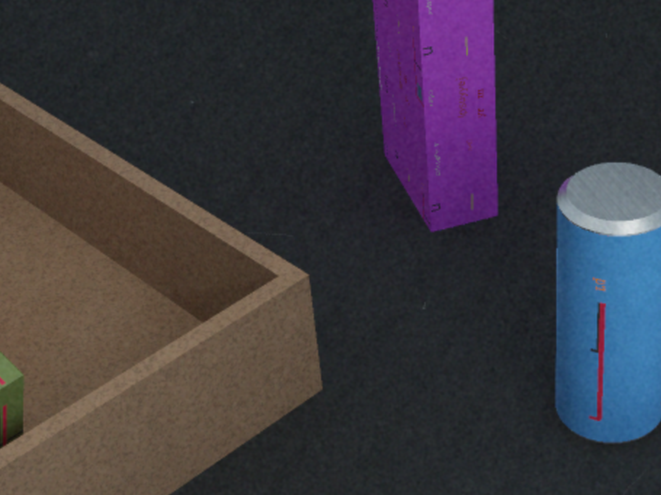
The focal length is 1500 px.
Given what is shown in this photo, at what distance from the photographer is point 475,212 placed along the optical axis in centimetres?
86.7

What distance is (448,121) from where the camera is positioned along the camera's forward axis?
825 mm

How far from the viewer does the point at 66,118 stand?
3.284 ft

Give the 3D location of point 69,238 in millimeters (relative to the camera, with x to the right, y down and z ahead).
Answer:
(-153, -5, 887)

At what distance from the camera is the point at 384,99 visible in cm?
90.0

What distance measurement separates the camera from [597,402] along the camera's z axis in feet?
2.299

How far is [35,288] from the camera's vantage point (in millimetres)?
853

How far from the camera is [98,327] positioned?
0.820m

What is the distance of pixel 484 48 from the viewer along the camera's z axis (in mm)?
804

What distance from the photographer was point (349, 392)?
2.512 feet
